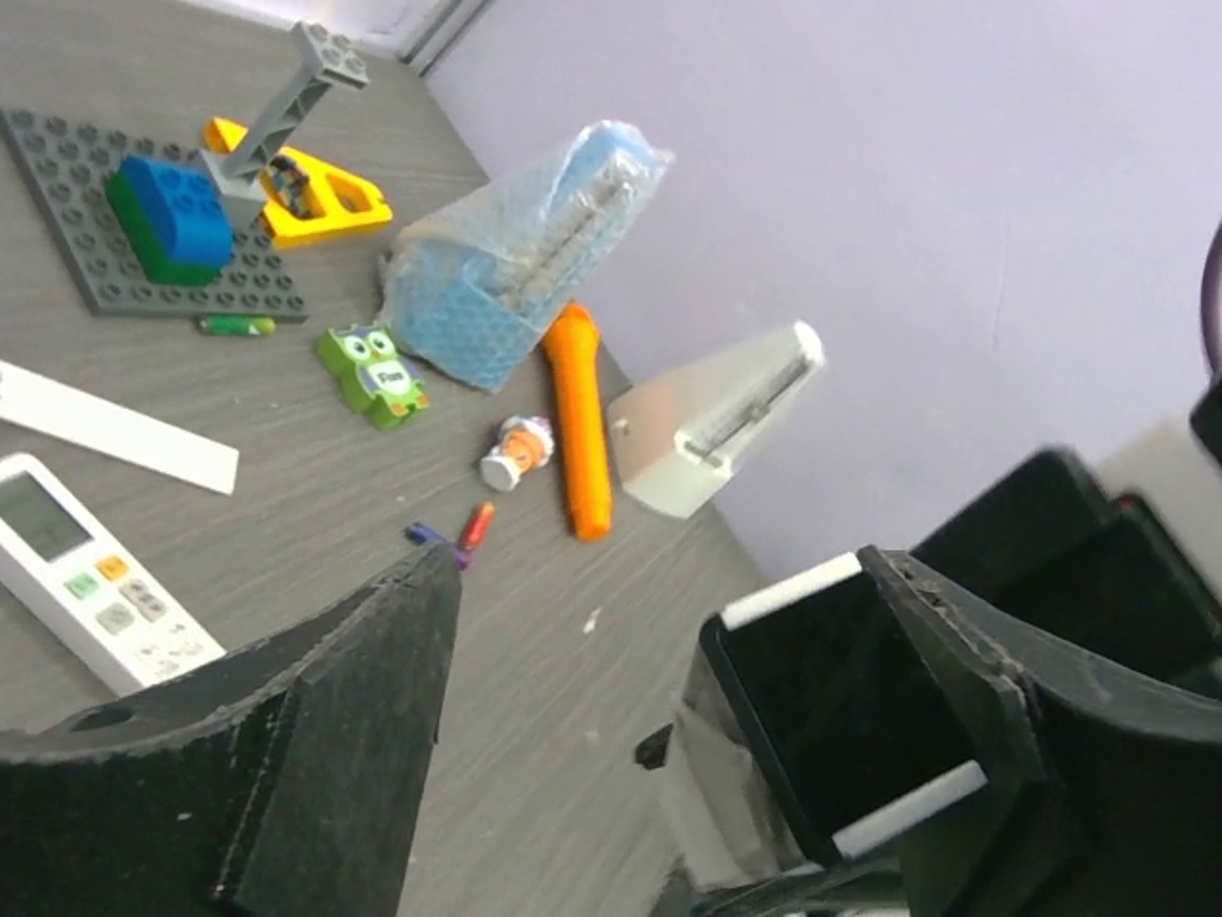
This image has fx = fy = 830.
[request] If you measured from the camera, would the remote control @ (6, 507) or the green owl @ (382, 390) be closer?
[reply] Pretty sure it's the remote control.
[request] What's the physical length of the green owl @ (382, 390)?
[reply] 2.9 inches, roughly.
